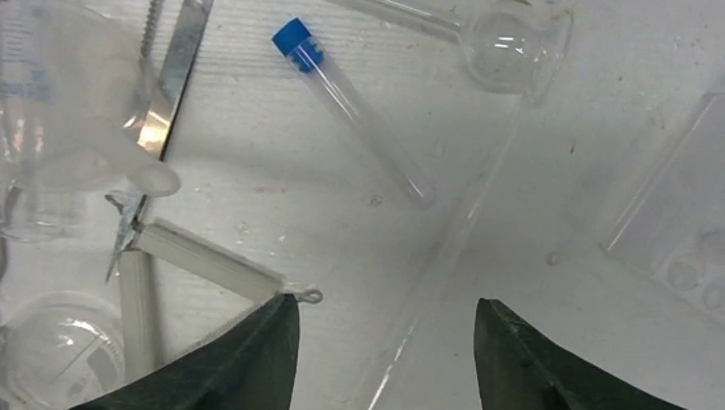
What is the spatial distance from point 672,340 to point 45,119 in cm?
27.1

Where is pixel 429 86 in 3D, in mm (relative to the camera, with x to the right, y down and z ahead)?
(26, -45, 221)

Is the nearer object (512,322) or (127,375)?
(512,322)

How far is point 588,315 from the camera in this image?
0.239 m

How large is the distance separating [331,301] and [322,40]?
10.2 cm

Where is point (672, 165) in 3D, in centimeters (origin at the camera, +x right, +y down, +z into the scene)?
(12.8, -1.6, 22.9)

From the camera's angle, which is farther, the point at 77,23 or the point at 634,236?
the point at 634,236

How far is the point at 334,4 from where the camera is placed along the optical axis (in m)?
0.214

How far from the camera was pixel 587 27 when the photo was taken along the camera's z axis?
0.218 m

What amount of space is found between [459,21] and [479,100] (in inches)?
1.19

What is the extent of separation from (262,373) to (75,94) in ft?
0.513

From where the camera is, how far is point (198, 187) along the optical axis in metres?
0.225

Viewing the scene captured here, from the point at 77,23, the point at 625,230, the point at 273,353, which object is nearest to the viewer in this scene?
the point at 273,353

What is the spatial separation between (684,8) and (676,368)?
0.154 m

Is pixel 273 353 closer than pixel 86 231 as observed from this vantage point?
Yes

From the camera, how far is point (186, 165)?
0.732 ft

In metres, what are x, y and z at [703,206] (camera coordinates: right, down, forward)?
(0.144, 0.000, 0.232)

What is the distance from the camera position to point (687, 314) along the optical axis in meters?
0.241

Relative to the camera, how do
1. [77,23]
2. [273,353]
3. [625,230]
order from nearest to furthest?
[273,353] < [77,23] < [625,230]

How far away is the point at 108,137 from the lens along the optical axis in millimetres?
219

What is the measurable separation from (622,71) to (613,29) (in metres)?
0.017

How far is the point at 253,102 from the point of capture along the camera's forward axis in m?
0.220

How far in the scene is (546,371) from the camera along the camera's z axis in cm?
8.9
